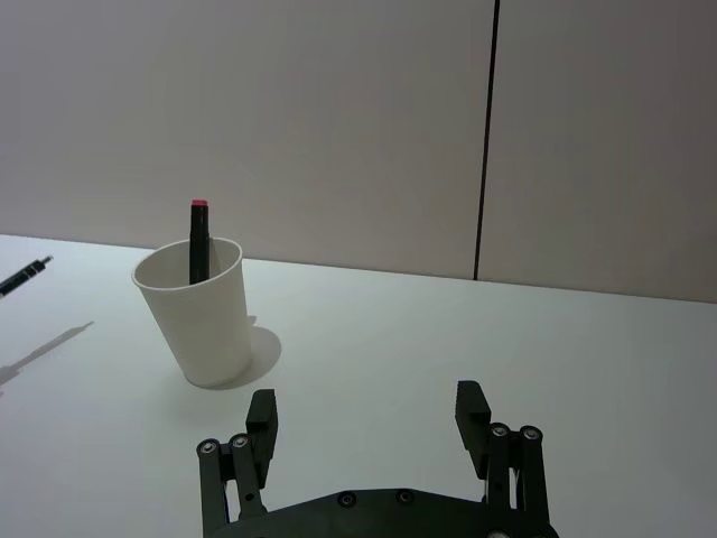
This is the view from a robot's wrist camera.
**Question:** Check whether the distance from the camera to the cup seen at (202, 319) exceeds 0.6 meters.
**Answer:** nope

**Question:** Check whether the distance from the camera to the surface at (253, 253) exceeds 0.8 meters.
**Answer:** nope

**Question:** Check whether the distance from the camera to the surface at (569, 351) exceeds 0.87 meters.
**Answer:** nope

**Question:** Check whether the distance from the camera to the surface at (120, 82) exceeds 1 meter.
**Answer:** nope

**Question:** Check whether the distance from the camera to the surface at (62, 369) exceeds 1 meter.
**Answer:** nope

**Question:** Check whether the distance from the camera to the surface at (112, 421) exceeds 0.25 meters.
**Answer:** yep

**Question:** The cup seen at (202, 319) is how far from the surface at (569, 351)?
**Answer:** 0.337 meters

